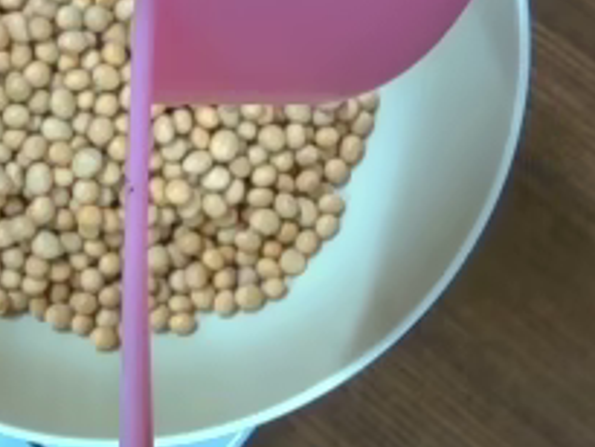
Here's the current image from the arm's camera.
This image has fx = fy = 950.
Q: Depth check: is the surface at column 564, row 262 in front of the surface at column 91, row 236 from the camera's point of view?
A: no
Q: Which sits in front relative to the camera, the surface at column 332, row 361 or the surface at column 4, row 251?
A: the surface at column 332, row 361
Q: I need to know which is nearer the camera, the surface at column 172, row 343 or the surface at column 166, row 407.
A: the surface at column 166, row 407
